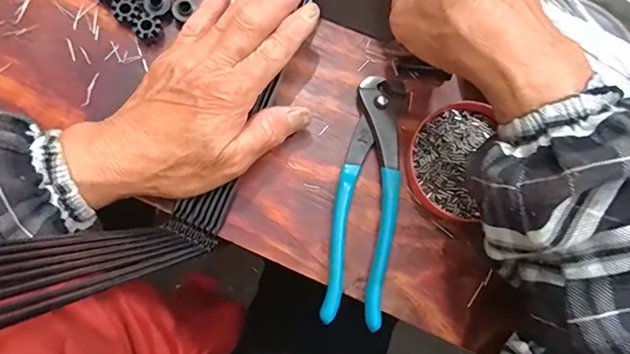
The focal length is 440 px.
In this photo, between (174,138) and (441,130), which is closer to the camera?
(174,138)

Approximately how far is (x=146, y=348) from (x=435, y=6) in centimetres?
48.5

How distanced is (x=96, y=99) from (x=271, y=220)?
0.479 feet

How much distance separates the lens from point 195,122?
9.89 inches

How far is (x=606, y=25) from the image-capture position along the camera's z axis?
328 millimetres

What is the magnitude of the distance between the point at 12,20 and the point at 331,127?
0.24 metres

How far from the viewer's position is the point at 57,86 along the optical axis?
303mm

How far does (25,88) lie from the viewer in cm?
30.1

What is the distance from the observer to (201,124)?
0.825 ft

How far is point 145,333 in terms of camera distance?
52.0 cm

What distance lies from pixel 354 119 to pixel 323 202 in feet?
0.21

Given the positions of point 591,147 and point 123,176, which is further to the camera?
point 123,176

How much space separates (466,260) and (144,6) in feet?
0.92

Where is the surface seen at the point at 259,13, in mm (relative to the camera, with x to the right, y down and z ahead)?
(-34, -99, 266)

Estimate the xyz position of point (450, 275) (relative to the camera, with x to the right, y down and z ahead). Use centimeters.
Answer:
(9.0, 6.5, 29.1)

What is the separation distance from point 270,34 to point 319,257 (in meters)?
0.15

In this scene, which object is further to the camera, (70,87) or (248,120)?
(70,87)

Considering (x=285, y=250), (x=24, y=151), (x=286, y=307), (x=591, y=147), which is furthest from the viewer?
(x=286, y=307)

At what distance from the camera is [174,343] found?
0.53 metres

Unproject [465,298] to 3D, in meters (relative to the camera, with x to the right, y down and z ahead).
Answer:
(0.099, 0.080, 0.288)

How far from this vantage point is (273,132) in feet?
0.90

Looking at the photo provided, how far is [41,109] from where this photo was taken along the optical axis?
29.8 centimetres

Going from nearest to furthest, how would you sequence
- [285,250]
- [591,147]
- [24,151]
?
[591,147], [24,151], [285,250]
